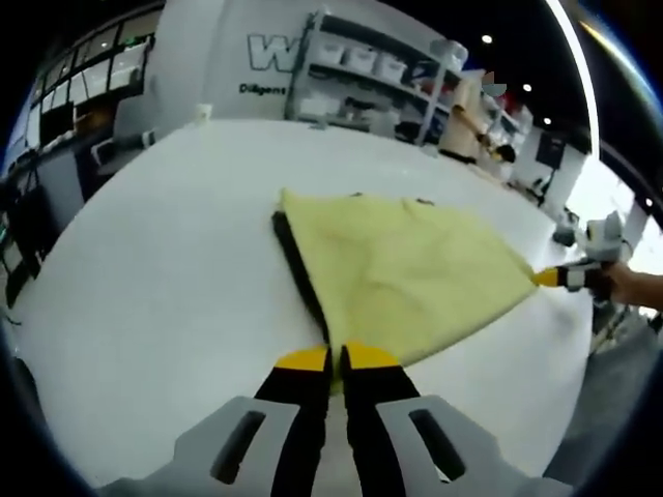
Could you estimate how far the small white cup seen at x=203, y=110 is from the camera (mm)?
Its depth is about 526mm.
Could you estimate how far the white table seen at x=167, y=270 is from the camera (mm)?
Its depth is about 139mm.
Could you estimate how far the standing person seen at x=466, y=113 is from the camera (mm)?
Its depth is about 1142mm.
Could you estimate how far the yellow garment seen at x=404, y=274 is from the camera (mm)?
Its depth is about 184mm.
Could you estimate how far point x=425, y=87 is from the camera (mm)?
Its depth is about 2176mm.
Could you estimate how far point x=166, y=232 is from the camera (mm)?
Its depth is about 170mm.
